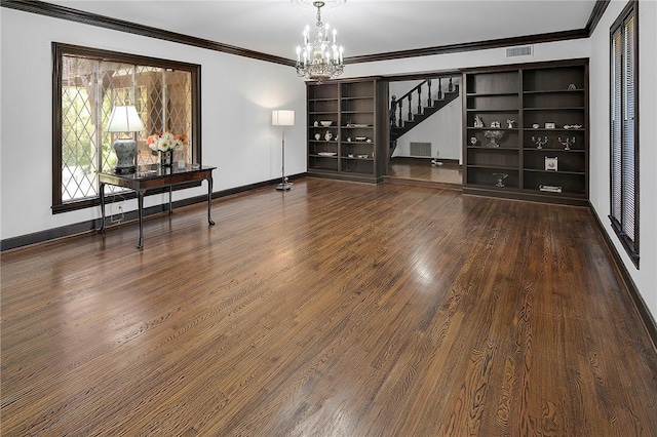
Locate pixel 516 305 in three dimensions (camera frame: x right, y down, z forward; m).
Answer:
(1.25, 0.58, 2.89)

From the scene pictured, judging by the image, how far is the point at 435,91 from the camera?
11742 millimetres

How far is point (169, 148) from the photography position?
4.93 metres

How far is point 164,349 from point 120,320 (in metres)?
0.54

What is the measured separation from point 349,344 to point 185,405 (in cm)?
91

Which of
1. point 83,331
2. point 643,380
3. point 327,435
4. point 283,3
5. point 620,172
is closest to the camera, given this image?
point 327,435

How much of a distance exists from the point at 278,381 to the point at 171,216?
419 centimetres

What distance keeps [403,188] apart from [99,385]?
261 inches

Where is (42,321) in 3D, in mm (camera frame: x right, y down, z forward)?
(-1763, 636, 2674)

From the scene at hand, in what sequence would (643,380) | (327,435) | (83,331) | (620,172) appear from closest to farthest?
(327,435) → (643,380) → (83,331) → (620,172)

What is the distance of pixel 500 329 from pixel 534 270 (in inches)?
49.8

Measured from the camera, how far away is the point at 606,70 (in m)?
4.56

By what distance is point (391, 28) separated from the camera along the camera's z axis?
581cm

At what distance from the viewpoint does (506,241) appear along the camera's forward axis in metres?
4.46

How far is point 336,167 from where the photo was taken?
918 centimetres

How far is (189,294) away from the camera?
311 centimetres

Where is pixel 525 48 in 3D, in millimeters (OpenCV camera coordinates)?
(2957, -2556, 6523)

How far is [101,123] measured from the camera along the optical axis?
5.12 m

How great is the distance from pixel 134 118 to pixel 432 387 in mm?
4248

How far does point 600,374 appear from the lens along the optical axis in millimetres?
2057

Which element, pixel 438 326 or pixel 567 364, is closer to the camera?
pixel 567 364

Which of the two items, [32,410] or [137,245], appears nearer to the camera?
[32,410]

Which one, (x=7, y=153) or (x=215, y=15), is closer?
(x=7, y=153)
